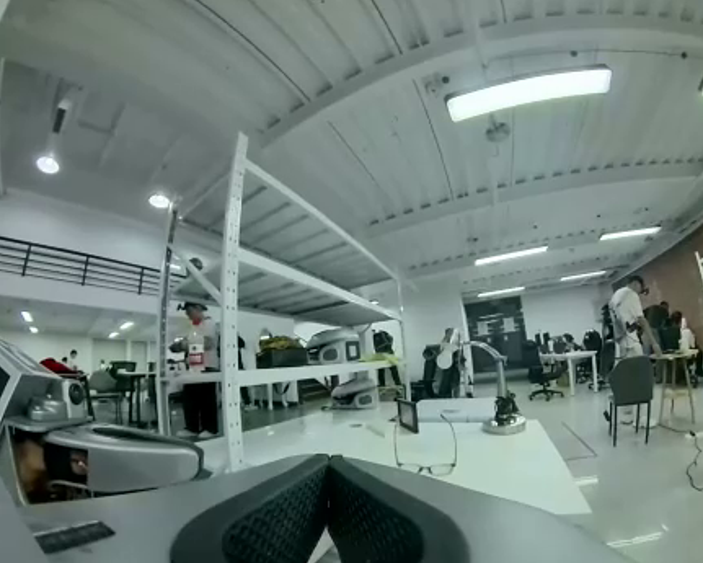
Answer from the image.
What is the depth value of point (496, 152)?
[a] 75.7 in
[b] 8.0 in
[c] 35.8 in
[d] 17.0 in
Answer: [a] 75.7 in
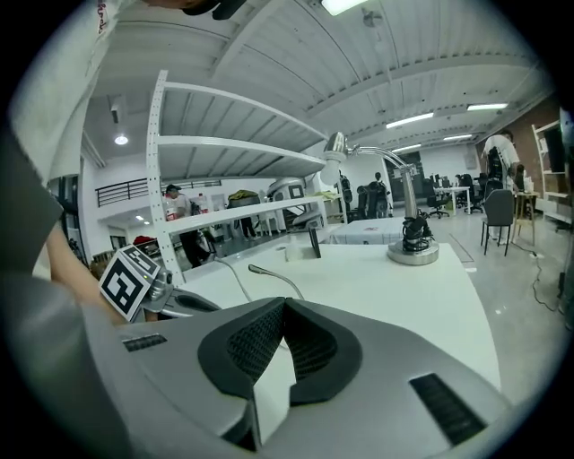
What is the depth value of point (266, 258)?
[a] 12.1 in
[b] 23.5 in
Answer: [b] 23.5 in
